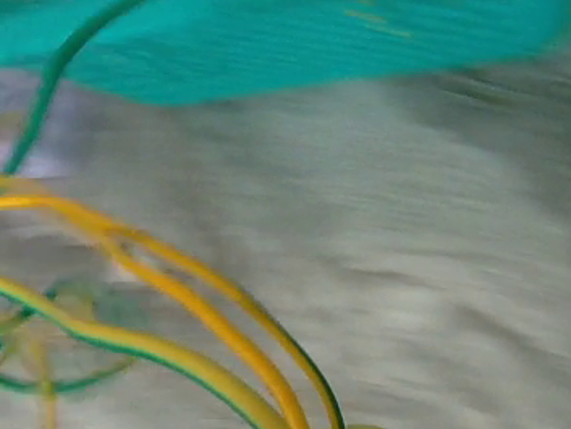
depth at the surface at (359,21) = 184 mm.
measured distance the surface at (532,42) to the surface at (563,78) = 21 mm.
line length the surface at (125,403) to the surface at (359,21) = 177 mm.
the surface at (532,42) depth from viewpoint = 195 mm.
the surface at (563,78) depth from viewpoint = 206 mm.
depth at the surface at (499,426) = 181 mm.
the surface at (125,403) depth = 262 mm.
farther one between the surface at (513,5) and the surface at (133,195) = The surface at (133,195).
